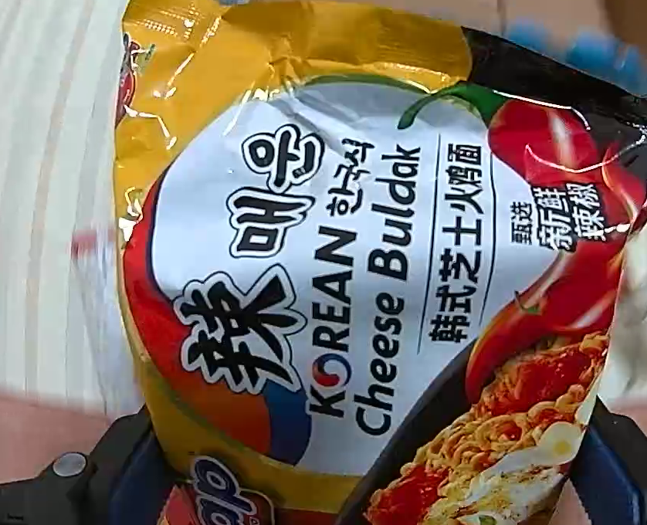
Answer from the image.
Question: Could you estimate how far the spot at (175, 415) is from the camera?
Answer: 8.4 cm

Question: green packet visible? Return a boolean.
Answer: false

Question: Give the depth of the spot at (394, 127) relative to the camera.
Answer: 7.7 cm

